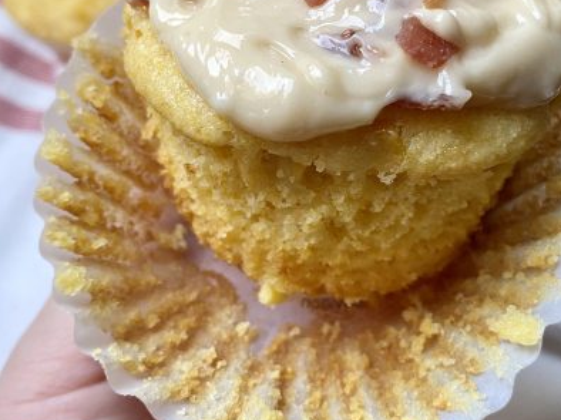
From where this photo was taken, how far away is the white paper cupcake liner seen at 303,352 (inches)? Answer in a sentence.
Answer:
The depth of the white paper cupcake liner seen at 303,352 is 8.4 in.
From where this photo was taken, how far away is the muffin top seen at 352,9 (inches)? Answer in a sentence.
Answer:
The depth of the muffin top seen at 352,9 is 7.2 in.
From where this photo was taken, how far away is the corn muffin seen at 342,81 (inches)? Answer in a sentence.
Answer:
The depth of the corn muffin seen at 342,81 is 7.0 in.
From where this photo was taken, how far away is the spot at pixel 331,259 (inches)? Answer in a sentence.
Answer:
The depth of the spot at pixel 331,259 is 8.0 in.
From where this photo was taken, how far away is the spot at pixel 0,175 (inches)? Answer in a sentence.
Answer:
The depth of the spot at pixel 0,175 is 12.0 in.
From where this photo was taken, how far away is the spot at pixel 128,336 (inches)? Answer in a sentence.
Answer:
The depth of the spot at pixel 128,336 is 8.1 in.
